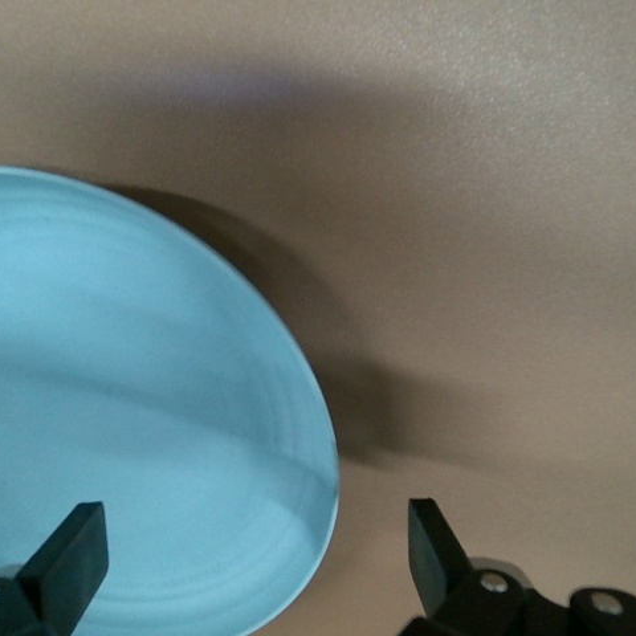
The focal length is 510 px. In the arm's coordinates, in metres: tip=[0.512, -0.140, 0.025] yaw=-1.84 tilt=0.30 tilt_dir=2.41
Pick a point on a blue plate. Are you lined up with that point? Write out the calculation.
Blue plate: at (68, 354)
Spot straight below the gripper: (273, 455)
Error right in the picture ~ -0.074 m
Error up in the picture ~ 0.037 m
Picture right, in the arm's axes = (cos(yaw), sin(yaw)) = (cos(-1.84), sin(-1.84)) = (-0.266, -0.964)
Picture up, in the arm's axes = (-sin(yaw), cos(yaw)) = (0.964, -0.266)
Move = error right * picture right + error up * picture up = -0.074 * (-0.266, -0.964) + 0.037 * (0.964, -0.266) = (0.055, 0.061) m
Target = tip + move = (0.512, -0.140) + (0.055, 0.061) = (0.567, -0.079) m
Length of the move = sqrt(0.055**2 + 0.061**2) = 0.082 m
Lined up (within 0.02 m)? 0.082 >= 0.02, so no
